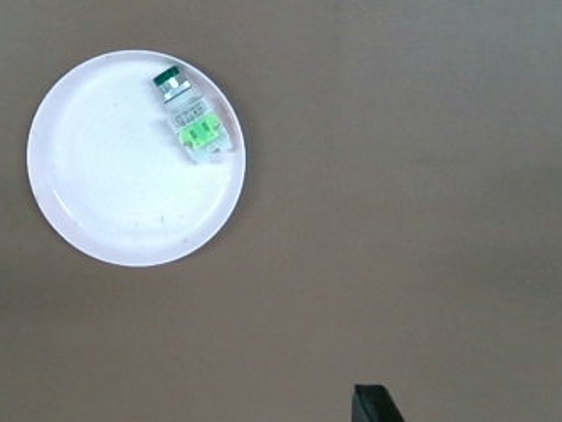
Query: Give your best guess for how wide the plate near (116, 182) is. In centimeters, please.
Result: 18.5
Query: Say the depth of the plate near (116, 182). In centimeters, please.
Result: 56.9
